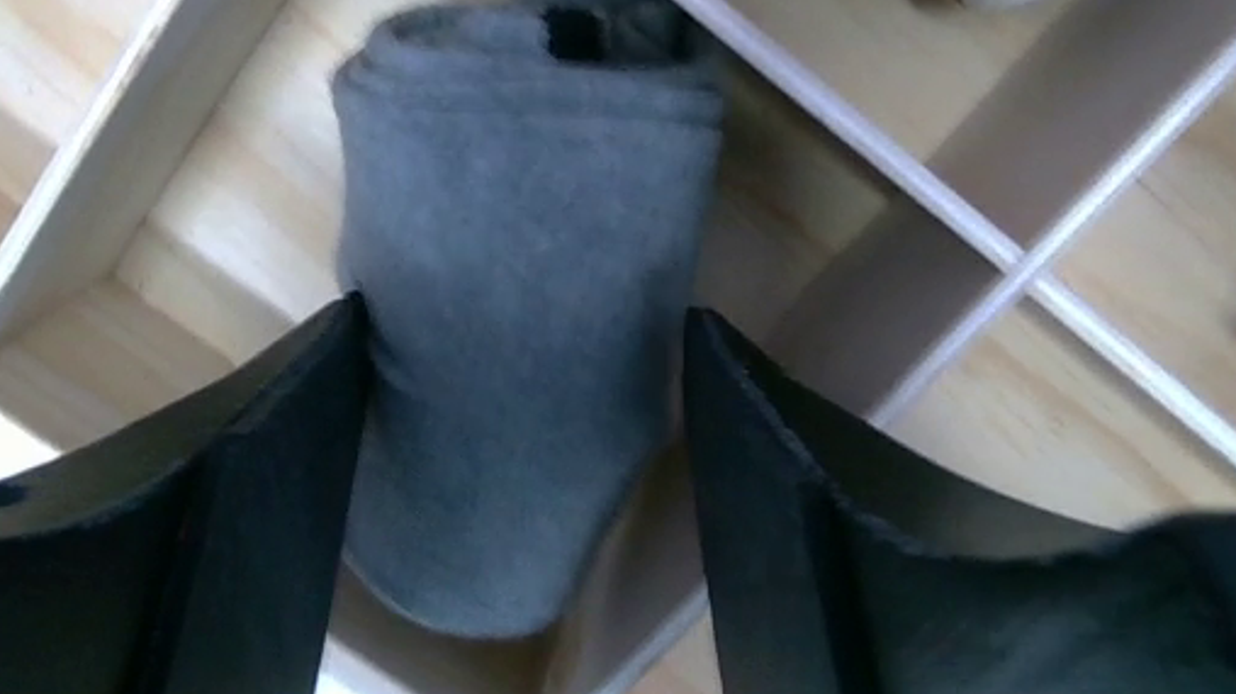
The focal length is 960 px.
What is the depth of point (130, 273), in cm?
17.9
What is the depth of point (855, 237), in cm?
17.0
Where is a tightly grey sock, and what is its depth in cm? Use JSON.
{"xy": [531, 137], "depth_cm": 12.3}
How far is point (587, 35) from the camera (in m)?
0.134
